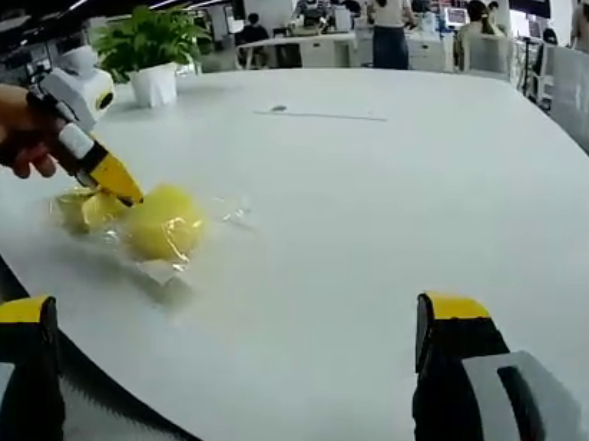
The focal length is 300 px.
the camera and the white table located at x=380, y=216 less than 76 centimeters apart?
Yep
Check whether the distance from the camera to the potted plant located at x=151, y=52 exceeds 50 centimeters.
Yep
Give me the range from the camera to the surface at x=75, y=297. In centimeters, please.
About 22.2 centimeters from the camera.
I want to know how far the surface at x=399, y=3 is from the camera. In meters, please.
The surface at x=399, y=3 sits about 2.055 meters away.
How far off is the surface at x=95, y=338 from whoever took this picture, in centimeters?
It's 19.0 centimeters away.
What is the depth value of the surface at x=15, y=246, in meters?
Around 0.272 meters.
